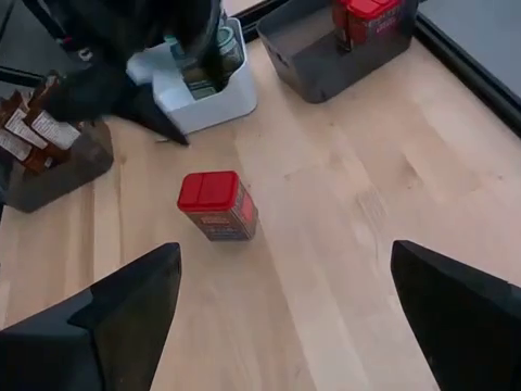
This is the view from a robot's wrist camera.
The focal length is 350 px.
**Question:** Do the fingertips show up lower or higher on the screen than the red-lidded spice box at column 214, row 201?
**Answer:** Lower.

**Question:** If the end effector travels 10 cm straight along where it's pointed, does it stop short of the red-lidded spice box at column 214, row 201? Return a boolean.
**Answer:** True

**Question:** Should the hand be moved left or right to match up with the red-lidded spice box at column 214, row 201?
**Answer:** Left.

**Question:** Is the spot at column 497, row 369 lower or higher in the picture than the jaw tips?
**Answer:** Lower.

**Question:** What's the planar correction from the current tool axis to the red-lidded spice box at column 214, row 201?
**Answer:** Left by 4.7 cm, down by 7.7 cm.

